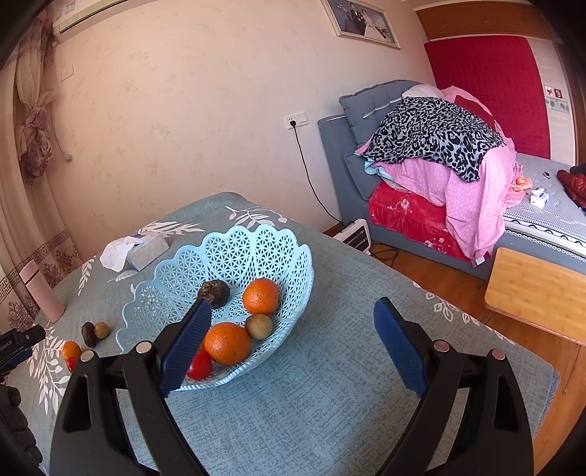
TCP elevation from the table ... 6.4 centimetres
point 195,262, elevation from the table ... 4.2 centimetres
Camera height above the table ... 15.3 centimetres
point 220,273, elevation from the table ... 1.9 centimetres
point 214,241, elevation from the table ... 5.4 centimetres
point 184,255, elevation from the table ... 5.7 centimetres
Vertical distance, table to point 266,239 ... 4.2 centimetres
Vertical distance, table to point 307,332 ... 0.0 centimetres
